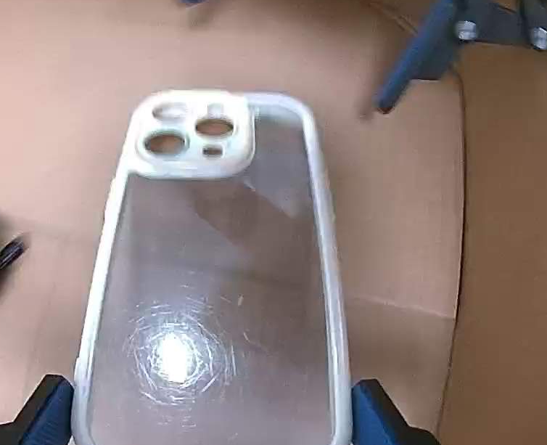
Say the depth of the surface at (315, 321).
(a) 7 centimeters (b) 12 centimeters (c) 4 centimeters (d) 3 centimeters
b
How far away does the surface at (380, 353) sit from the point where this was shot?
(a) 16 centimeters (b) 30 centimeters (c) 56 centimeters
a
Which is the far one, the surface at (373, 40) or the surface at (50, 427)?
(a) the surface at (373, 40) (b) the surface at (50, 427)
a
The surface at (3, 183) is how far from the camera?
(a) 84 centimeters (b) 17 centimeters (c) 49 centimeters (d) 28 centimeters
b
Give the 3D distance separating the surface at (373, 40) and the surface at (315, 321).
(a) 15 centimeters (b) 9 centimeters
a
Measure the straight-line distance from the surface at (58, 140) to the surface at (380, 353).
(a) 31 centimeters (b) 122 centimeters (c) 62 centimeters (d) 16 centimeters
d
From the viewpoint of this shot, is the surface at (463, 433) under 6 centimeters away?
(a) Yes (b) No
b
